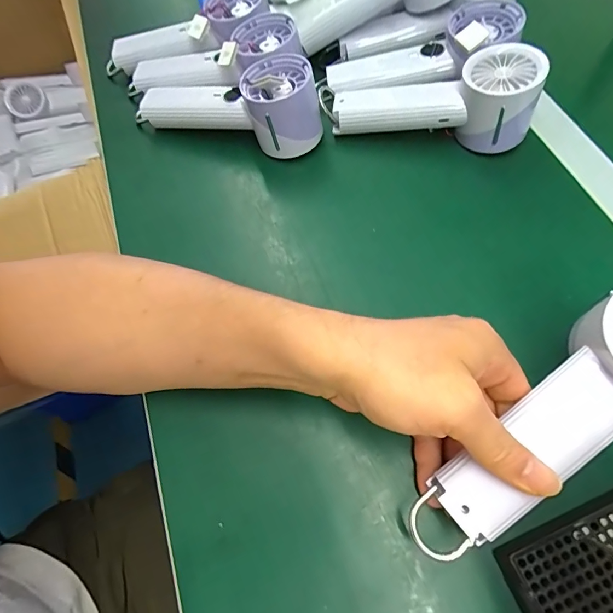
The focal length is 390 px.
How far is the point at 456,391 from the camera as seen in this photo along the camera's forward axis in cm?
17.8

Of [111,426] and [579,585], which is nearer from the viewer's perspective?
[579,585]

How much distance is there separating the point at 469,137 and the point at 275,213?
0.188 metres

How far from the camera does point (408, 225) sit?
33.6cm

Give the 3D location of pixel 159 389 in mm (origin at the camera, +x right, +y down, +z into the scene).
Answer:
(-102, 58, 272)

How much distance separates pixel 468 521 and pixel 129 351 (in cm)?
21.4

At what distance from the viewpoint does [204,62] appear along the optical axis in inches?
15.37

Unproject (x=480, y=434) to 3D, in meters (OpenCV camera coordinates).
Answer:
(0.081, 0.060, 0.183)

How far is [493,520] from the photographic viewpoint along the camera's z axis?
0.658 feet

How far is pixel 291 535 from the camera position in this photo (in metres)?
0.240

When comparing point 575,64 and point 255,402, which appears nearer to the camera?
point 255,402

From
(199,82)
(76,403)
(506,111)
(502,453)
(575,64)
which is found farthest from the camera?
(76,403)

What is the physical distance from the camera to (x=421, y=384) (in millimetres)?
180

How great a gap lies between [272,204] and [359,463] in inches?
8.98

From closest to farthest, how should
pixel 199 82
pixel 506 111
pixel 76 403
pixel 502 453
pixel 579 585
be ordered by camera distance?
pixel 502 453 < pixel 579 585 < pixel 506 111 < pixel 199 82 < pixel 76 403

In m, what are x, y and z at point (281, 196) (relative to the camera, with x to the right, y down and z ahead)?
(-0.023, -0.101, 0.359)

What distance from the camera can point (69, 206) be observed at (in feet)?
1.329

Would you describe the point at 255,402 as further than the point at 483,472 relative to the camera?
Yes

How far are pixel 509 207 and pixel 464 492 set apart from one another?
0.809 ft

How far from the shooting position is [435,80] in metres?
0.353

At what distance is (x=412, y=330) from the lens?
20.8 cm

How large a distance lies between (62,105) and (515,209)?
733 mm

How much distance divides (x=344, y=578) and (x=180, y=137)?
15.74 inches
